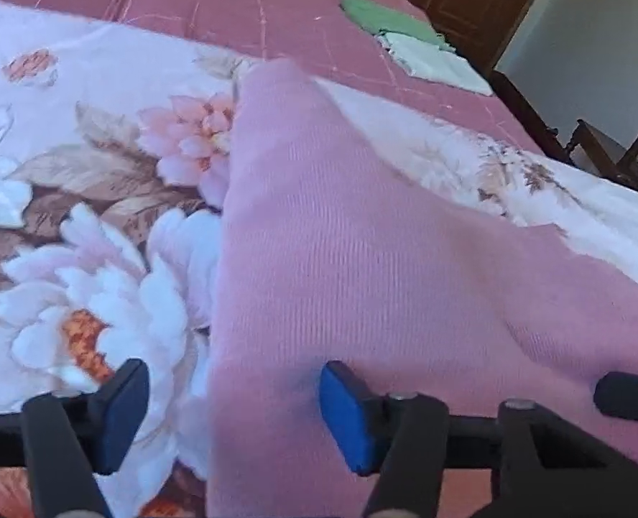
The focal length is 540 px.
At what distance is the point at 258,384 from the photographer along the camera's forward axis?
14.4 centimetres

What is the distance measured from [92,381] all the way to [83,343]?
0.049ft

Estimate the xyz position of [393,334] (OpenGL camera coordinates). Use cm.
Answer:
(2.2, -2.2, -15.5)

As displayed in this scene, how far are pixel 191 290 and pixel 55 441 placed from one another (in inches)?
5.38

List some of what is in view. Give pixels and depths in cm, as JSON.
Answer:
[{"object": "pink knit garment", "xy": [396, 276], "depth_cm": 16.4}]

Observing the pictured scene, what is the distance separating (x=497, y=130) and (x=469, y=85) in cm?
18.9

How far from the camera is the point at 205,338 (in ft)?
0.641

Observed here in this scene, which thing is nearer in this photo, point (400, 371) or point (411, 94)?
point (400, 371)

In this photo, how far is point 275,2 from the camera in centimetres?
119.0

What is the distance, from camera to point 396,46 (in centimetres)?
124.6

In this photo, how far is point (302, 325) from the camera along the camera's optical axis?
15.2cm

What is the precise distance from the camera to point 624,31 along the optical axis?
234.0 centimetres

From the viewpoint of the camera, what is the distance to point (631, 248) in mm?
419

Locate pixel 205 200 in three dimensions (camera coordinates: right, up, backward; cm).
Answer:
(-5.2, 2.7, -24.3)

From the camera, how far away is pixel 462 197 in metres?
0.348

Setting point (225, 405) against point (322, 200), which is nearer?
point (225, 405)

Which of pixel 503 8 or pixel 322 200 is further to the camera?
pixel 503 8

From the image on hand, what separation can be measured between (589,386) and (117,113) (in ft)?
0.850
